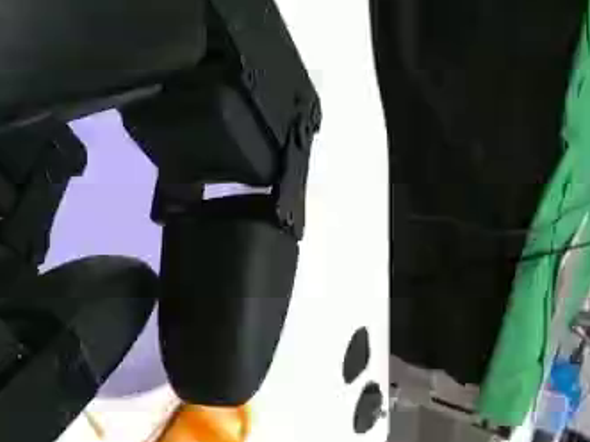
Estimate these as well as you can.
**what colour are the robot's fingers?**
they're black.

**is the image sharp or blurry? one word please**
blurry

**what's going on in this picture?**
black robot fingers reach over a white surface with a round purple item and something orange, with a dark area and green material off to the right.

**distance from the point at x=106, y=179 to the spot at x=498, y=100? Reply in plain English.**
The 3D distance between the point at x=106, y=179 and the spot at x=498, y=100 comes to 674 mm.

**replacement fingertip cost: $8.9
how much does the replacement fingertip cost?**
$8.9

**Find the distance between the spot at x=382, y=202 and the spot at x=366, y=171. Reply in plain English.**
The straight-line distance between the spot at x=382, y=202 and the spot at x=366, y=171 is 58 mm.

